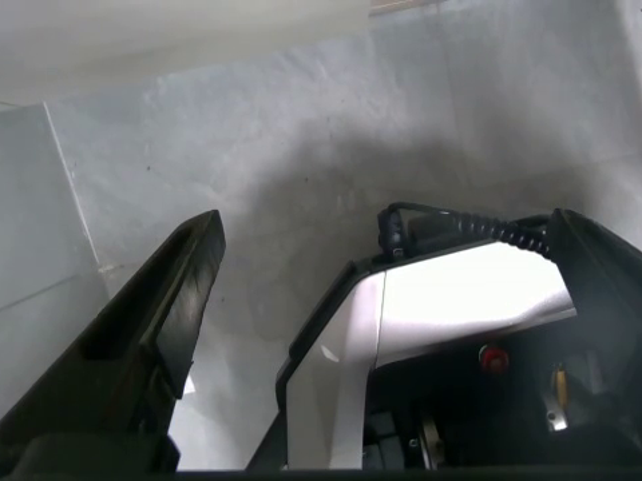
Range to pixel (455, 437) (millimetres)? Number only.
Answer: 490
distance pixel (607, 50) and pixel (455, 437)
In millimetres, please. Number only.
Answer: 577
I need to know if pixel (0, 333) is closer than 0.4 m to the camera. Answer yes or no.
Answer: No.
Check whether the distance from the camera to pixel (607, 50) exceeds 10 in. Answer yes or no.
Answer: Yes.
